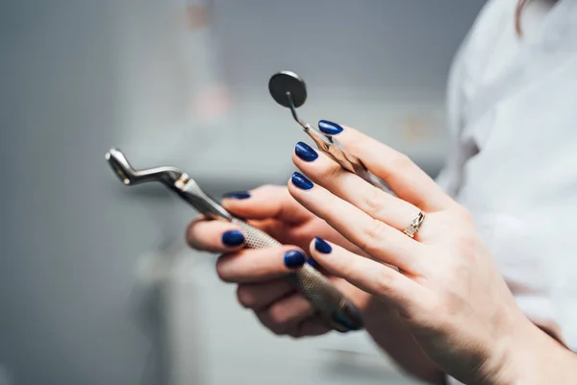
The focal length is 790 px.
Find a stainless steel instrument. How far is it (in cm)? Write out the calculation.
Position in the image: (252, 235)
Opposite edges: (112, 149), (362, 322)
Span in pixels = √((362 - 112)² + (322 - 149)²) = 304 px
Actual span ≈ 16.5 cm
Depth = focal length · actual span / span in pixels = 790 · 16.5 / 304 = 42.9 cm
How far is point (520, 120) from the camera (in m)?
0.416
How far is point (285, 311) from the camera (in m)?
0.451
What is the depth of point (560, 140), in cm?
39.3
